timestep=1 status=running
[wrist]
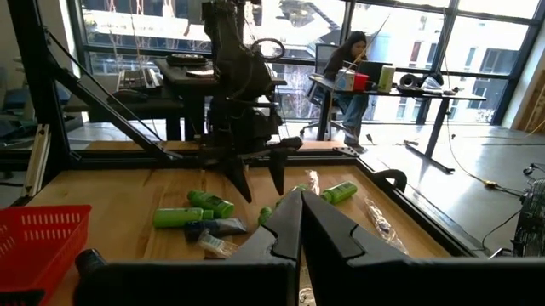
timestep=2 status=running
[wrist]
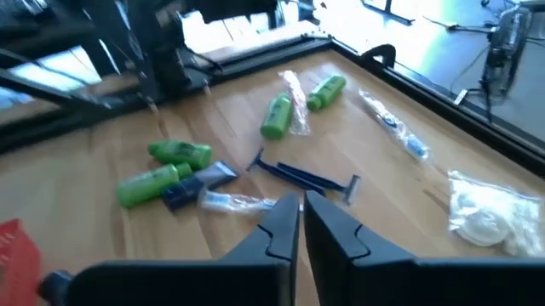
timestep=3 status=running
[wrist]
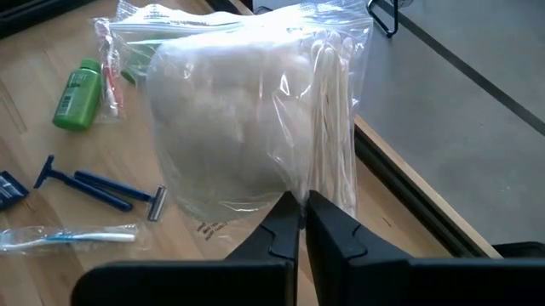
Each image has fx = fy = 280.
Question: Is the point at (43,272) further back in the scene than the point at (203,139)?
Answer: Yes.

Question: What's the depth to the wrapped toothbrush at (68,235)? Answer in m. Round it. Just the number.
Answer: 0.3

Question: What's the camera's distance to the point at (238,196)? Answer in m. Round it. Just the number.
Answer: 0.1

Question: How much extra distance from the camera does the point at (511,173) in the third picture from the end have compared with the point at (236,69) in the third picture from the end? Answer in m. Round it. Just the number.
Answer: 2.6

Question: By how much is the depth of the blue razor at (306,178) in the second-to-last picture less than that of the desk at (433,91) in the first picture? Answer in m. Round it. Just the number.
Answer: 2.3

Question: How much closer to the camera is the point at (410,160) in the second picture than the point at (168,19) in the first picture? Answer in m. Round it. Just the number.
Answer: 2.7

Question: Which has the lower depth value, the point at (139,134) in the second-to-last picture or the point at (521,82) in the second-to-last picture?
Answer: point at (139,134) in the second-to-last picture

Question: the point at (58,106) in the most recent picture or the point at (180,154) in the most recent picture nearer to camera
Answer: point at (180,154) in the most recent picture

